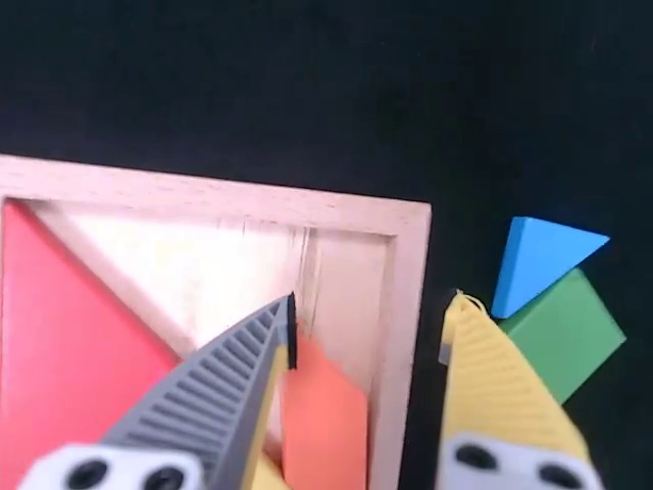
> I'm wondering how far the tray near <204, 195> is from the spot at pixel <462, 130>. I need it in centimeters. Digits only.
8.1
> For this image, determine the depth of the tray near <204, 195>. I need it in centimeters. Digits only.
12.5
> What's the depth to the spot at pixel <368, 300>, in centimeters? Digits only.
14.3
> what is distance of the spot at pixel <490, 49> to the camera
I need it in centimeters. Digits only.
14.4
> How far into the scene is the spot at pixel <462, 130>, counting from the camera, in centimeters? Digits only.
14.5
